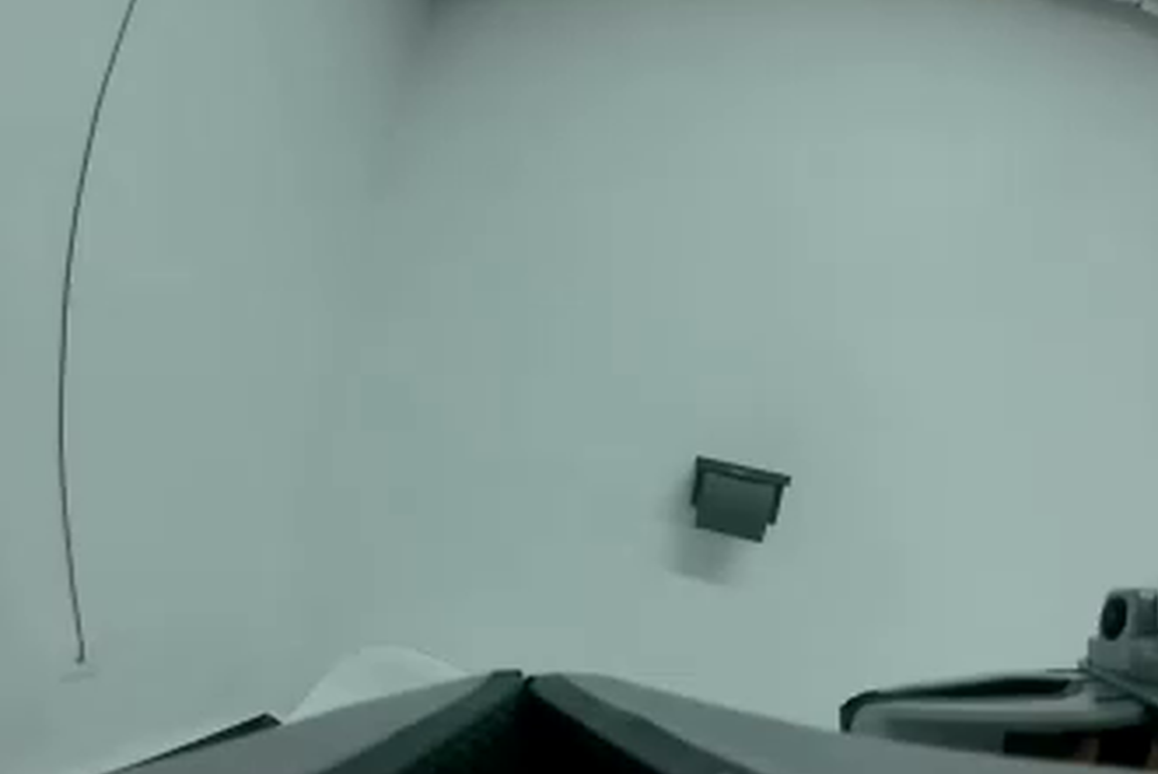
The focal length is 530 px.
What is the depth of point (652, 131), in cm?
121.4
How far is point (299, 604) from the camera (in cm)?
143.4
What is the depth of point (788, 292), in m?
1.046
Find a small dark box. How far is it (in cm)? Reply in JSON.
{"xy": [739, 502], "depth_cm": 94.4}
